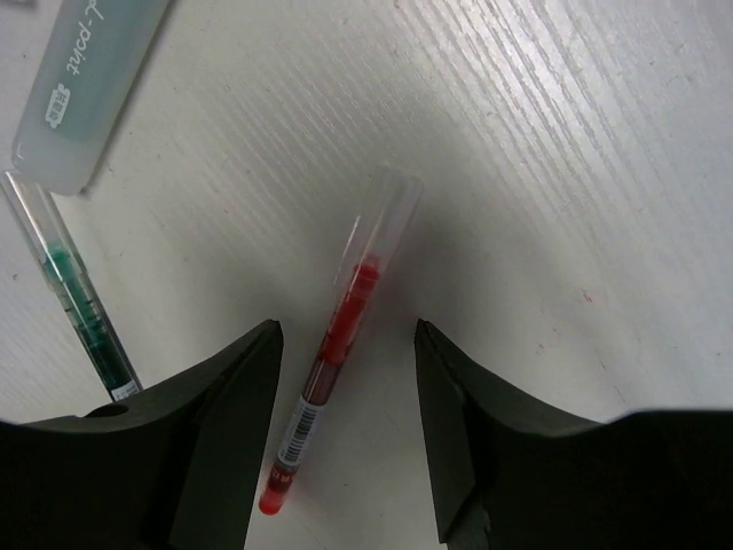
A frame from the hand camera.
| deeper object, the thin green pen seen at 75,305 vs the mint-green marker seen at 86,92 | the thin green pen |
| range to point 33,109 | 134 mm |
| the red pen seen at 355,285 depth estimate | 142 mm |
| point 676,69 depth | 115 mm |
